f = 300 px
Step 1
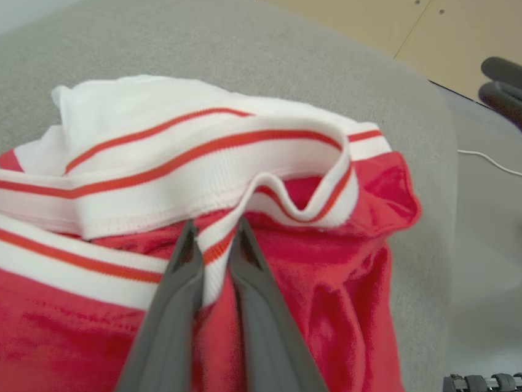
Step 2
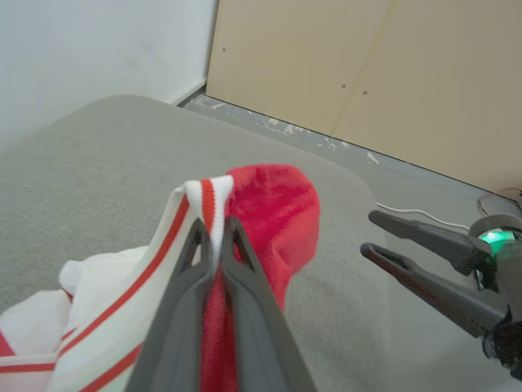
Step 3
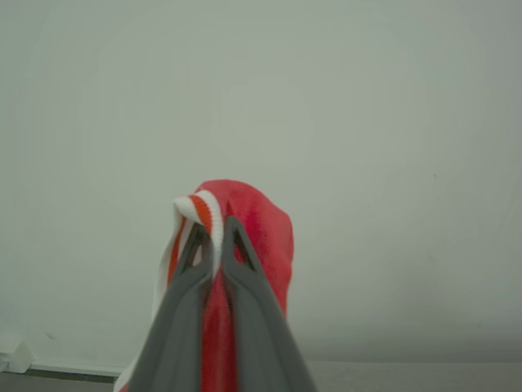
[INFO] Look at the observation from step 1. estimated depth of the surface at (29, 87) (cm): 20.4
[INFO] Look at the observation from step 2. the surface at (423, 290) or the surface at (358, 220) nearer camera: surface at (423, 290)
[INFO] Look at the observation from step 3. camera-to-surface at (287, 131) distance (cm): 41.7
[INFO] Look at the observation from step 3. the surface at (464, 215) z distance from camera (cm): 49.0
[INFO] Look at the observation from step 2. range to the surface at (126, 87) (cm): 75.4
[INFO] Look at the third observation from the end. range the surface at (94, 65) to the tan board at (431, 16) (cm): 112.9
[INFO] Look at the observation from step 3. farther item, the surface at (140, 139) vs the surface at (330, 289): surface at (330, 289)
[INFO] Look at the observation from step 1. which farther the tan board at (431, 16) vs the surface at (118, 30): tan board at (431, 16)
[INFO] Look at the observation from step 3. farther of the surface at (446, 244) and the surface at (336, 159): surface at (446, 244)
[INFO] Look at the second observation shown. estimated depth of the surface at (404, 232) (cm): 24.1
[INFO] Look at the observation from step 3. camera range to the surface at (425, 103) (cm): 41.6
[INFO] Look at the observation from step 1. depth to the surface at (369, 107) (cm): 32.3
